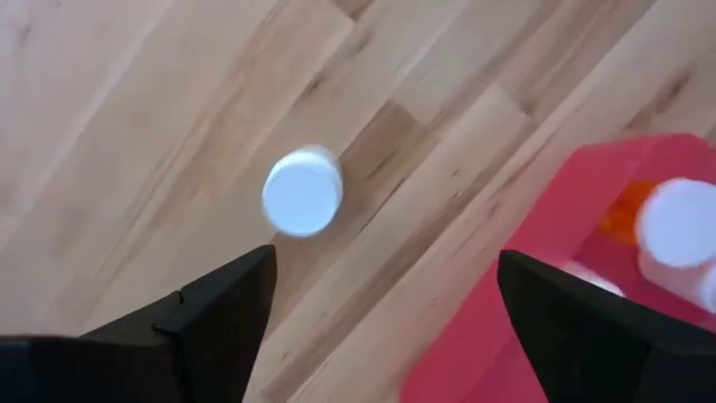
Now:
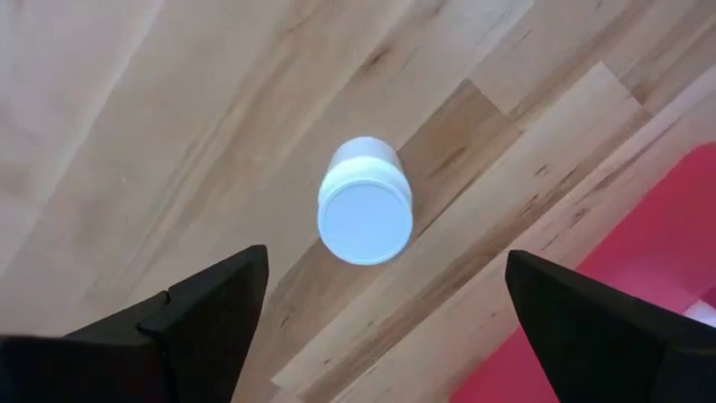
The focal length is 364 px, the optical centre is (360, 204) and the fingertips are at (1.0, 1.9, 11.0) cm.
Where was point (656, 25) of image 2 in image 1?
[530, 56]
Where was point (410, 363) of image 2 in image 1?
[360, 355]
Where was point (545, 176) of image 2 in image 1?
[460, 177]
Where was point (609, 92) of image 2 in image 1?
[503, 107]
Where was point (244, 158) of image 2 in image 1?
[208, 168]
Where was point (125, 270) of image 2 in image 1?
[97, 274]
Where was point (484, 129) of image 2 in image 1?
[408, 138]
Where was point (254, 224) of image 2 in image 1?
[214, 229]
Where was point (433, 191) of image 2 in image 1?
[371, 191]
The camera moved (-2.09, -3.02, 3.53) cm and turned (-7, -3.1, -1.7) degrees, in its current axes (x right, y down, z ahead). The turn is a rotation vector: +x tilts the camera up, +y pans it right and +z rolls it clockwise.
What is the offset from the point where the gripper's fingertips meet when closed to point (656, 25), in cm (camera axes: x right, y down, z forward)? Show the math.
In image 1: (530, 56)
Lens distortion: small
Without the rotation = (530, 56) rotated by (7, 3.1, 1.7) degrees = (571, 2)
Parallax in x = 571 - 656 = -85 px
Pixels from centre = 571 - 360 = 211 px
Depth = (focal length × move right - pixels from centre × move ahead) / parallax = (364 × (-2.09) - 211 × 3.53) / (-85) = (-760.76 - 744.83) / (-85) = -1505.59 / (-85) = 17.7 cm
Right of the camera ≈ 14.6 cm
Down from the camera ≈ -8.8 cm
From the fingertips = (right, down, depth) - fingertips = (14.6, -8.8, 17.7) - (1.0, 1.9, 11.0) = (13.6, -10.7, 6.7) cm
Between the fingers? no
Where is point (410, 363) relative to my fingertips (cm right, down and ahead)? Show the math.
In image 1: (360, 355)
Lens distortion: small
Without the rotation = (360, 355) rotated by (7, 3.1, 1.7) degrees = (376, 306)
Parallax in y = 306 - 363 = -57 px
Pixels from centre = 306 - 204 = 102 px
Depth = (focal length × move down - pixels from centre × move ahead) / parallax = (364 × (-3.02) - 102 × 3.53) / (-57) = (-1099.28 - 360.06) / (-57) = -1459.34 / (-57) = 25.6 cm
Right of the camera = (x - centre x) × depth / focal length = (410 - 360) × 25.6 / 364 = 3.5 cm
Down from the camera = (y - centre y) × depth / focal length = (363 - 204) × 25.6 / 364 = 11.2 cm
From the fingertips = (right, down, depth) - fingertips = (3.5, 11.2, 25.6) - (1.0, 1.9, 11.0) = (2.5, 9.3, 14.6) cm
Between the fingers? no
